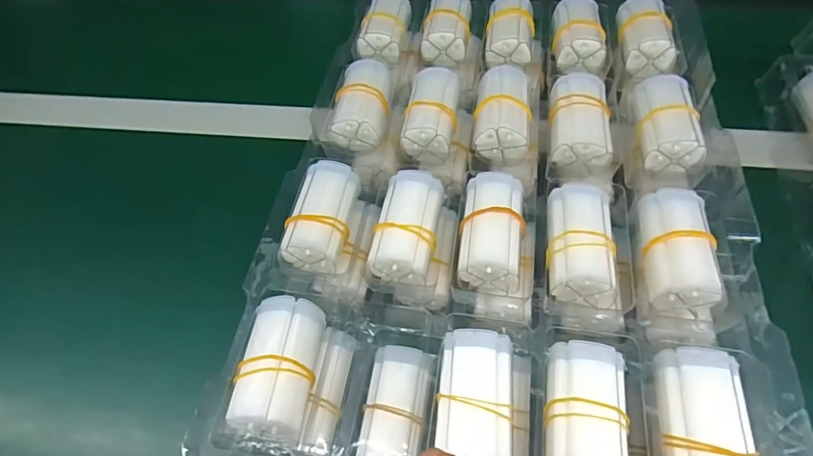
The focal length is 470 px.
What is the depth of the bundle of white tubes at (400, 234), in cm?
28.5
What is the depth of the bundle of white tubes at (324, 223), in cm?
29.4
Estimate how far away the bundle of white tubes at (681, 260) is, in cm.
26.6
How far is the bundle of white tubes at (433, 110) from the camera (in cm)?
33.5
